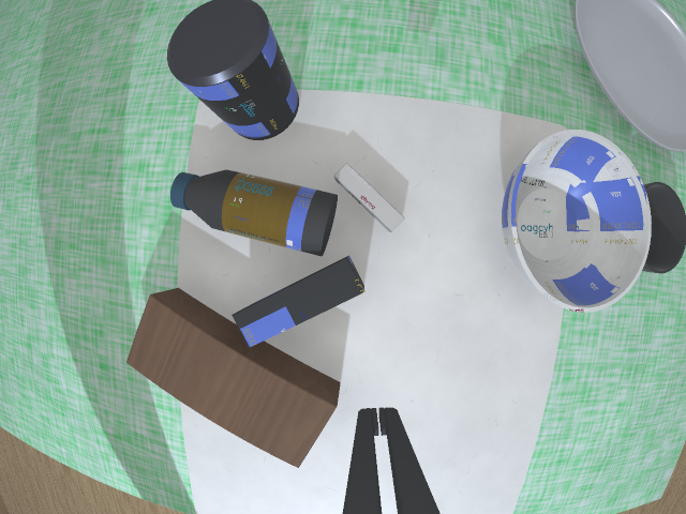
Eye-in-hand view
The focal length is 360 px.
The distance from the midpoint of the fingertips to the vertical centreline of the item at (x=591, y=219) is 18.4 centimeters.
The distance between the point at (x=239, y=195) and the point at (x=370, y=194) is 9.8 centimeters.
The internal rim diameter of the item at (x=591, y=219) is 13.0 centimeters.
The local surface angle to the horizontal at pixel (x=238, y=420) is 0°.
